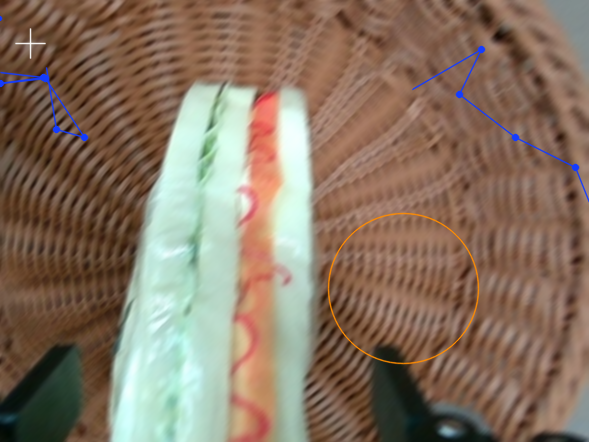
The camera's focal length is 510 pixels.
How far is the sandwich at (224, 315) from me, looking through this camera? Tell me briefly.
The distance from the camera to the sandwich at (224, 315) is 14.4 centimeters.
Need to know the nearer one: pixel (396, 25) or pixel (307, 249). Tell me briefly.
Comparing pixel (396, 25) and pixel (307, 249), the smaller distance from the camera belongs to pixel (307, 249).
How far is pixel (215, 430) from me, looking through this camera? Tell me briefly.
Pixel (215, 430) sits 12.9 centimeters from the camera.
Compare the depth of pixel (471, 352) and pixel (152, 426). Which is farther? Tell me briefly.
When pixel (471, 352) and pixel (152, 426) are compared by camera distance, the farther is pixel (471, 352).
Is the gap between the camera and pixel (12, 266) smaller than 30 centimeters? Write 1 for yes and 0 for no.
1
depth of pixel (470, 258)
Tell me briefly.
Pixel (470, 258) lies at roughly 24.0 centimeters from the camera.
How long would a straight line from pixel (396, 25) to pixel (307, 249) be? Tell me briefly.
The straight-line distance between pixel (396, 25) and pixel (307, 249) is 11.0 centimeters.
